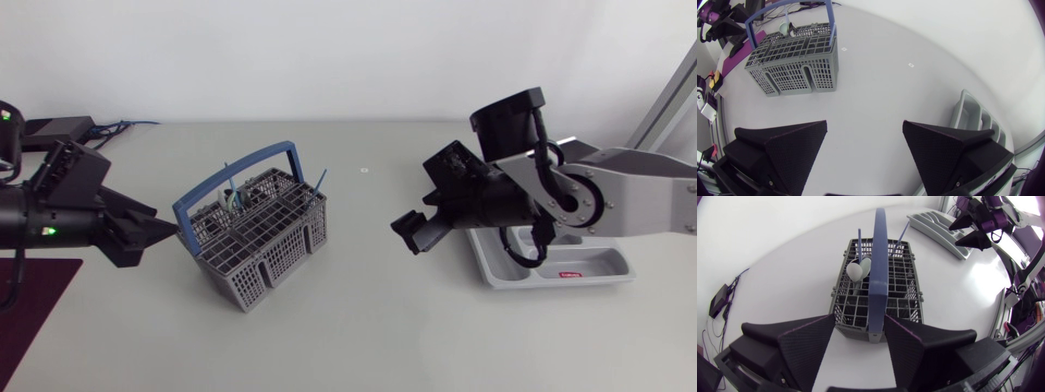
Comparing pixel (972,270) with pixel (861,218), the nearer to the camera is pixel (972,270).
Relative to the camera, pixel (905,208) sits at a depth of 74.8 cm.
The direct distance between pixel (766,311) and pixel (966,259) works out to 78.5 cm.
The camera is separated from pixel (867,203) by 67.8 cm.
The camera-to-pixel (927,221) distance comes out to 52.1 cm.
